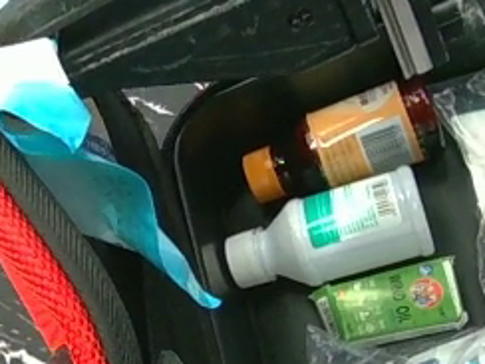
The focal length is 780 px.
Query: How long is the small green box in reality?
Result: 0.064 meters
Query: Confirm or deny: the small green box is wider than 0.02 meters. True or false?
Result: True
